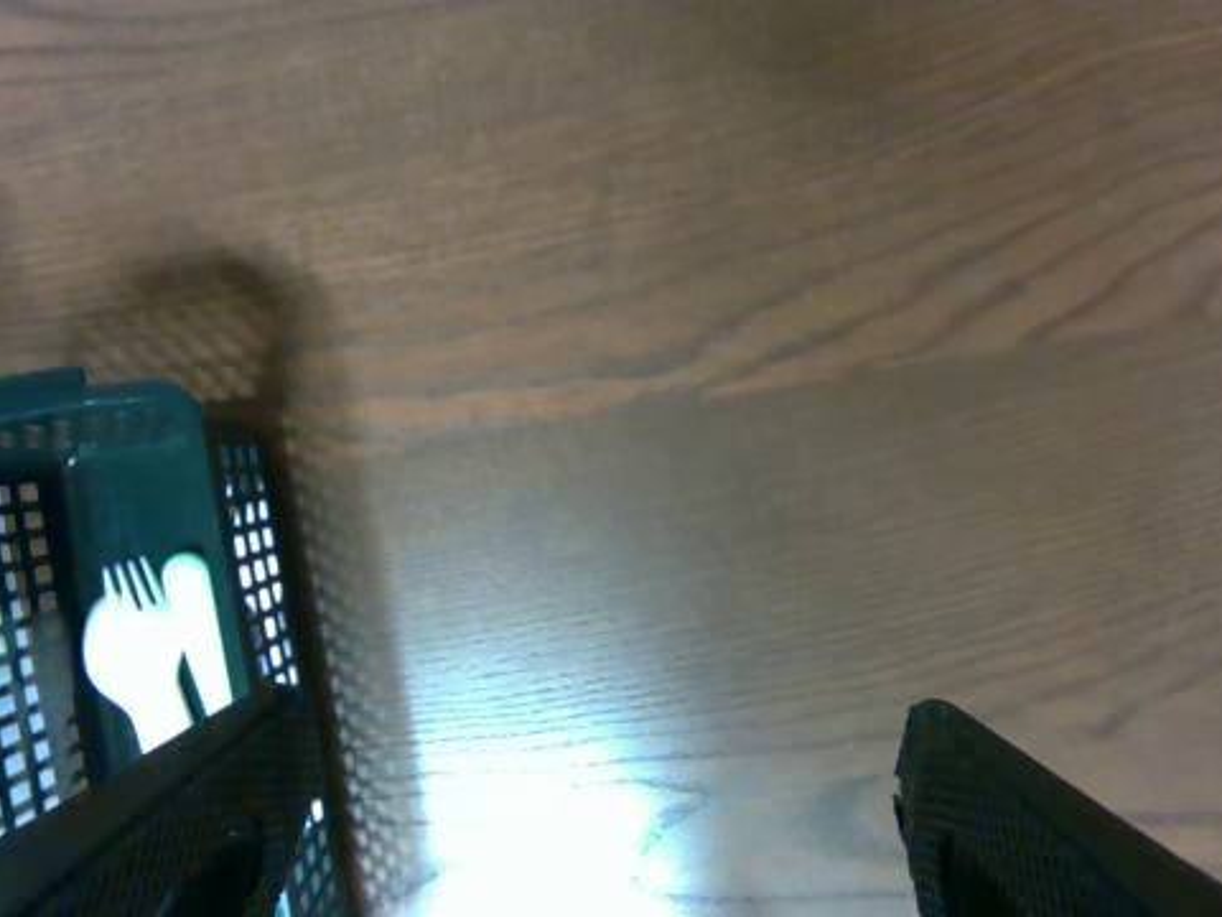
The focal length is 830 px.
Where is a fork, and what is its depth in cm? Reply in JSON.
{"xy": [131, 632], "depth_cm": 37.4}
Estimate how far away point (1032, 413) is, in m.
0.363
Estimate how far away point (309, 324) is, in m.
0.380
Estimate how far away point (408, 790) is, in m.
0.383
